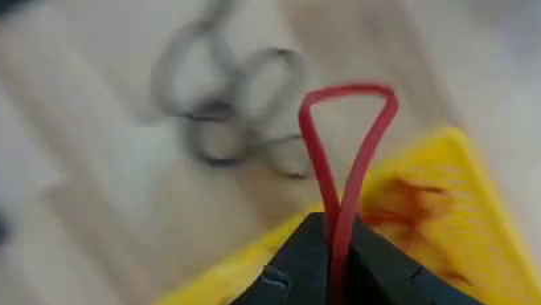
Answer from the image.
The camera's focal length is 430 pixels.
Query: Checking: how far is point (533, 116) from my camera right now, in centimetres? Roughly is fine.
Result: 23 centimetres.
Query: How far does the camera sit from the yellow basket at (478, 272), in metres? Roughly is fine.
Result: 0.21 metres.
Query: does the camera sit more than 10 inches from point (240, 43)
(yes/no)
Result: No.
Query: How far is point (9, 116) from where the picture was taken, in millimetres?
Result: 212 millimetres.
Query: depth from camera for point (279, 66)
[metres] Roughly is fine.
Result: 0.22 metres.
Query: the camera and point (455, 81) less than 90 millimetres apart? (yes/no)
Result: No.
